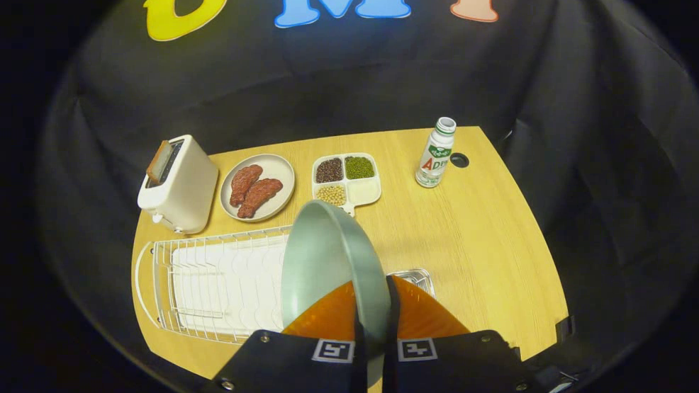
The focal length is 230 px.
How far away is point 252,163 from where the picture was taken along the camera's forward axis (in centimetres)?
58.5

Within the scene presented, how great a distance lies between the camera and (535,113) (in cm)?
56.8

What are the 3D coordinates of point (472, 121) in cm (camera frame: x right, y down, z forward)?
(45.9, -32.8, 74.9)

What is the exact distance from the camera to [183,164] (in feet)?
1.36

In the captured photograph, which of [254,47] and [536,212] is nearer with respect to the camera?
[254,47]

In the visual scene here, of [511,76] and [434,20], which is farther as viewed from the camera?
[511,76]

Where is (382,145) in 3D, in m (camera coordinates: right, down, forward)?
(0.087, -0.158, 0.608)

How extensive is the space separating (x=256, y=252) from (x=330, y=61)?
55.4cm

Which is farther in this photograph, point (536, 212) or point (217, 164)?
point (536, 212)

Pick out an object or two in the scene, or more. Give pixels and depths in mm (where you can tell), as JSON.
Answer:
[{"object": "small wire basket", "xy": [417, 276]}, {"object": "wooden table", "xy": [481, 243], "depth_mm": 426}, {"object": "white wire dish rack", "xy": [218, 285]}, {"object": "grey-green plate", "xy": [328, 264]}, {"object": "small white bottle", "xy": [437, 154], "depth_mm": 416}, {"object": "white toaster", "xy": [180, 183]}]

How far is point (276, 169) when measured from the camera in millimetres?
572

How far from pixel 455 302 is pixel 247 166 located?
0.61m

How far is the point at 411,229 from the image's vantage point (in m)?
0.46

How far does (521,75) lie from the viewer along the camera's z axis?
20.96 inches

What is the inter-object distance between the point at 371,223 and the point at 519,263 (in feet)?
1.14

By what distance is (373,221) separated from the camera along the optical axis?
18.89 inches

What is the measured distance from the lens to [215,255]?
17.46 inches

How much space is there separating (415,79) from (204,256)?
2.541ft
